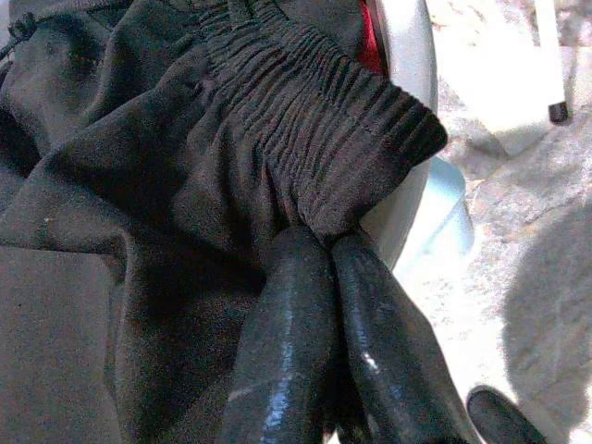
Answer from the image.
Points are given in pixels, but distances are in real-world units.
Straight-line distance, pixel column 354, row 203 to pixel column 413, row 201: 0.03 m.
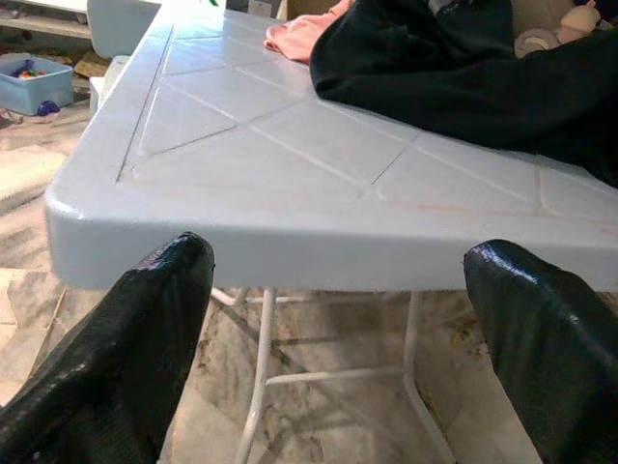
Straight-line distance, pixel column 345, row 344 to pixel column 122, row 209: 0.95 m.
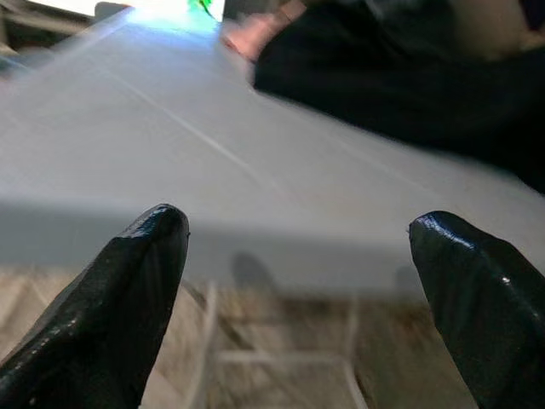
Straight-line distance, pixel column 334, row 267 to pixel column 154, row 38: 0.43 m.
